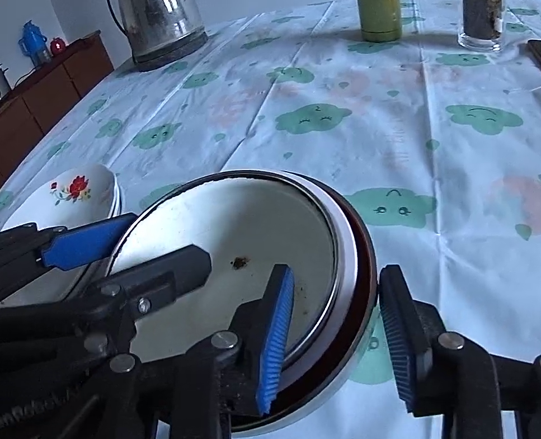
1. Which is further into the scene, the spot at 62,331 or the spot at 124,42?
Looks like the spot at 124,42.
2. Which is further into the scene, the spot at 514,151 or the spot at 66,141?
Looks like the spot at 66,141.
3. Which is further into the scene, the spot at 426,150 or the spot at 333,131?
Looks like the spot at 333,131.
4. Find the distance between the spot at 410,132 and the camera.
About 10.1 inches from the camera.
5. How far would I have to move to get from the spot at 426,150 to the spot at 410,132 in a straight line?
Close to 1.0 inches.
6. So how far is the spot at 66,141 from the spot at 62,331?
Looks like 20.1 inches.
